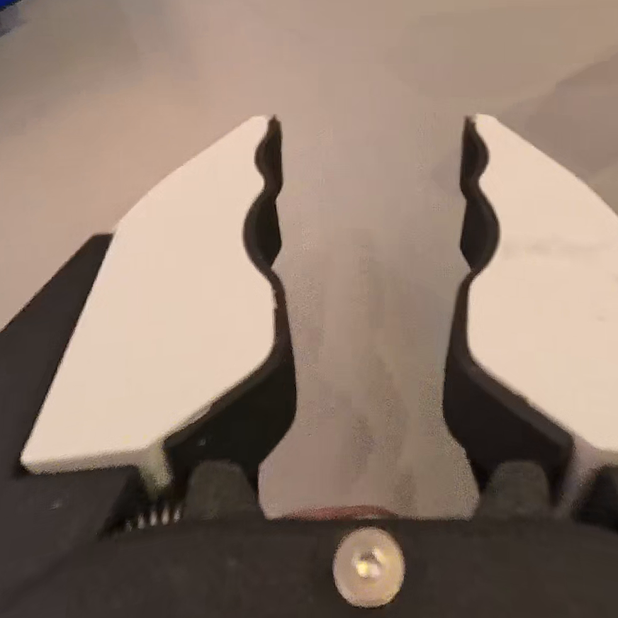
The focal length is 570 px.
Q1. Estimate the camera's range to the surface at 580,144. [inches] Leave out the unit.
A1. 6.6

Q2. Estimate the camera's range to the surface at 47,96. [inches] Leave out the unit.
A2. 8.9

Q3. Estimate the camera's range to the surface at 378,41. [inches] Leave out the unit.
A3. 7.5

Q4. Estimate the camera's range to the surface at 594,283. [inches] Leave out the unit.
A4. 3.1

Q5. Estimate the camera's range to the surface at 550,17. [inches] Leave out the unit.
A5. 6.8

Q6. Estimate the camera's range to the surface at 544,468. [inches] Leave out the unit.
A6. 2.7

